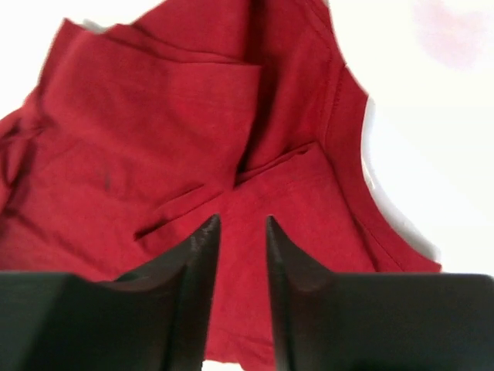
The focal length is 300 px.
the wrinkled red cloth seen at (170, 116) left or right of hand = Left
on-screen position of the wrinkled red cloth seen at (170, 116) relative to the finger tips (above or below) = Above
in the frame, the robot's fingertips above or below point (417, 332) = Above
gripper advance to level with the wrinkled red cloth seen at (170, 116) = 86 millimetres
